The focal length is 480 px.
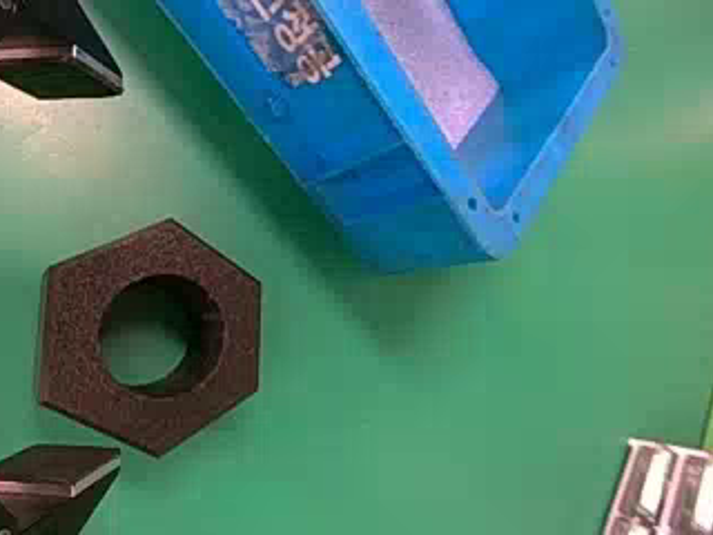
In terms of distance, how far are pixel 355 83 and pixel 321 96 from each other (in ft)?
0.08

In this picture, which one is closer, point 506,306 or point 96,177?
point 96,177

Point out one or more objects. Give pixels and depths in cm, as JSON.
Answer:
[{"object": "nut", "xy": [74, 335], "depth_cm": 17.7}, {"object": "blue bin", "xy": [370, 186], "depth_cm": 25.5}]

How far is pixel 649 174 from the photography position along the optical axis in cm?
59.5

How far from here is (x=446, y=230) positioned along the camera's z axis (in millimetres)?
249

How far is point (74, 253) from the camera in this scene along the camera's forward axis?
221 millimetres

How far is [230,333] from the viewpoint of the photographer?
0.697 ft

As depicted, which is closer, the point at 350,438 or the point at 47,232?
the point at 47,232

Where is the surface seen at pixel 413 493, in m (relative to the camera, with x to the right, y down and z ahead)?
(0.039, 0.154, 0.325)

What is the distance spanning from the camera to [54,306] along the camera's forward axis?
17.4cm

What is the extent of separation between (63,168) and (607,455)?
51.6 cm

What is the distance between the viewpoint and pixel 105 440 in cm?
21.9

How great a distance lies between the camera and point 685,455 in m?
0.45

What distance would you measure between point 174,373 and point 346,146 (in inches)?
5.75

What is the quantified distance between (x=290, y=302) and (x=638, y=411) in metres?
0.44

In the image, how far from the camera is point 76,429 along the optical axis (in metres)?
0.21

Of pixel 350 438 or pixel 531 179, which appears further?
pixel 350 438

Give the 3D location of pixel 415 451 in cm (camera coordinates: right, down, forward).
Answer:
(4.1, 12.7, 33.0)
